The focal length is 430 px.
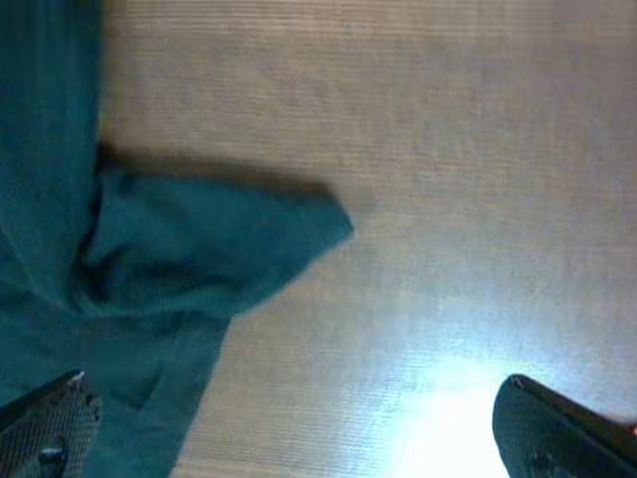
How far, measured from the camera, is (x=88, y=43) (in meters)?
0.206

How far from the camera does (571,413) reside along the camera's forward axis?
75 millimetres

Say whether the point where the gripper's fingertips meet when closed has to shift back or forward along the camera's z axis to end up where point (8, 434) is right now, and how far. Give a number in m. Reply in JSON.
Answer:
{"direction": "back", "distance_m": 0.030}

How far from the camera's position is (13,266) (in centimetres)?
22.6

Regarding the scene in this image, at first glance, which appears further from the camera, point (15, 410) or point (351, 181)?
point (351, 181)

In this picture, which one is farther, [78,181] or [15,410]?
[78,181]

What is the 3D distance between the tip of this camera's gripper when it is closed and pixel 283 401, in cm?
16.2

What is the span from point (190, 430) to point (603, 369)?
23.5cm

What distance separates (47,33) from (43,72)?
18mm

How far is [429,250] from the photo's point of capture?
234mm

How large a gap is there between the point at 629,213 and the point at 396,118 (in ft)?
0.432

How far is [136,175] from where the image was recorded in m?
0.224

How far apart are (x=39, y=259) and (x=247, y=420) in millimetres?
143

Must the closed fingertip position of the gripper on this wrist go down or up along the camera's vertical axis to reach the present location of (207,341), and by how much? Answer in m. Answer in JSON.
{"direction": "down", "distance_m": 0.023}

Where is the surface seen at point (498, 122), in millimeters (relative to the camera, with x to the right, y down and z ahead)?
(92, -59, 224)

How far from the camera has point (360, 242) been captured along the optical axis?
23.3 centimetres

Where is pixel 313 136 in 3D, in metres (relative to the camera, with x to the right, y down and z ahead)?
(-0.003, -0.053, 0.224)

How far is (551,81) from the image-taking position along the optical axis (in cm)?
22.2

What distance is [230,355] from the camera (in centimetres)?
24.1

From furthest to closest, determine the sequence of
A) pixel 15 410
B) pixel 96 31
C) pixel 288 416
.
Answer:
1. pixel 288 416
2. pixel 96 31
3. pixel 15 410

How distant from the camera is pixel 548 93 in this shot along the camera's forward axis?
0.730 ft

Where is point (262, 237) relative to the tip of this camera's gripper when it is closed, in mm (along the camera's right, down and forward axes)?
(-25, -36, 134)

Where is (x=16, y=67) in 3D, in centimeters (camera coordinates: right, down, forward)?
(-14.7, -8.4, 20.0)

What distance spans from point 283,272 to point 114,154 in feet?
0.362

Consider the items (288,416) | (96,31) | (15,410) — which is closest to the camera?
(15,410)

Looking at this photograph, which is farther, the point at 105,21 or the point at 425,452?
the point at 425,452

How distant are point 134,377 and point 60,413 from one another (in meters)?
0.178
